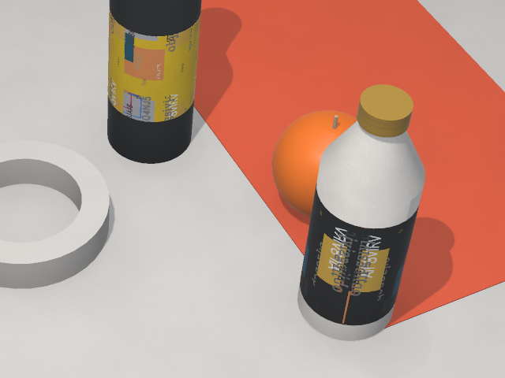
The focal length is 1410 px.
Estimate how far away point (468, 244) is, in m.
0.954
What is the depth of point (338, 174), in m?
0.804
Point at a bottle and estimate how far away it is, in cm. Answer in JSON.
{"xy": [362, 220], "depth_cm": 80.8}
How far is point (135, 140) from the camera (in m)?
0.969
